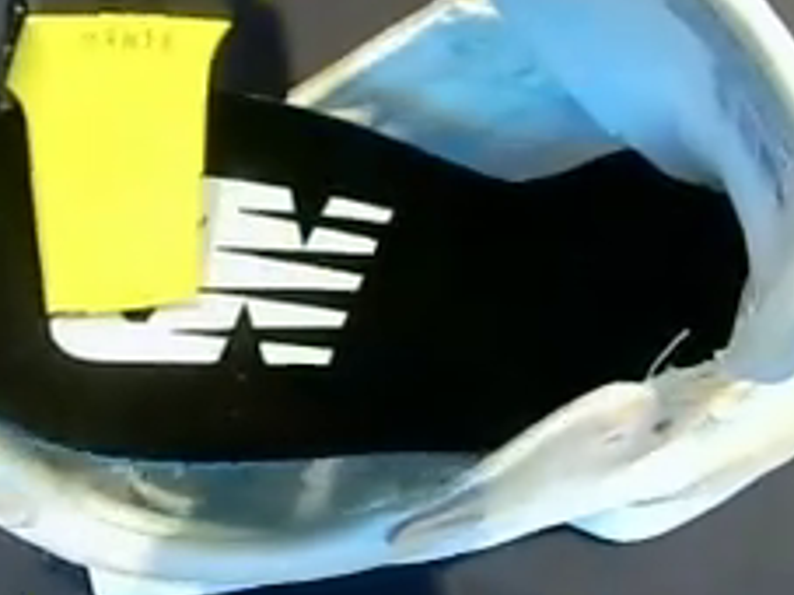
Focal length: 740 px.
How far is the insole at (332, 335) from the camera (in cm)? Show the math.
Real size ≈ 6.3 cm
Opposite edges: (332, 120), (332, 453)
Apparent size = 453 - 120 = 333 px
Depth = focal length * real size / apparent size = 740 * 6.3 / 333 = 14.0 cm
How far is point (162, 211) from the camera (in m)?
0.10
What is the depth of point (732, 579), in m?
0.20
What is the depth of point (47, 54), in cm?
8.1
